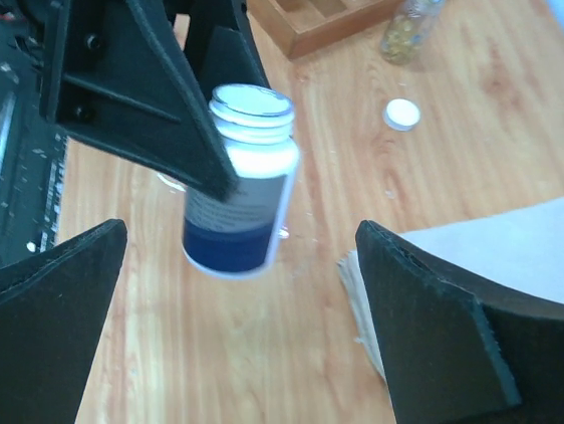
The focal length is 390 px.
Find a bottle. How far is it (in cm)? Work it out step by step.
Location: (232, 235)
Opposite edges: (218, 275), (264, 89)
Size in the image = sqrt((264 - 218)**2 + (275 - 89)**2) = 192 px
Real size ~ 8.5 cm
Depth = focal length * real size / size in the image = 390 * 8.5 / 192 = 17.3 cm
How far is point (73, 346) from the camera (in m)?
0.111
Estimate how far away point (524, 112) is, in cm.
51.7
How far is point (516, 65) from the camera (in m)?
0.553
